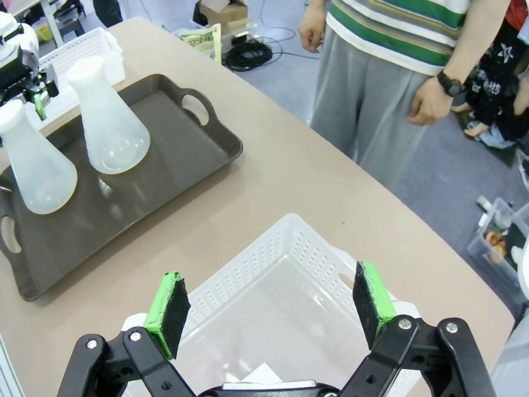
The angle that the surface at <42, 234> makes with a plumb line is 89°.
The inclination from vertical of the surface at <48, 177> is 5°.
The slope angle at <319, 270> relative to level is 84°.
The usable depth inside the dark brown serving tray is 0.9 inches.
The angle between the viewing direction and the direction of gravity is 33°.
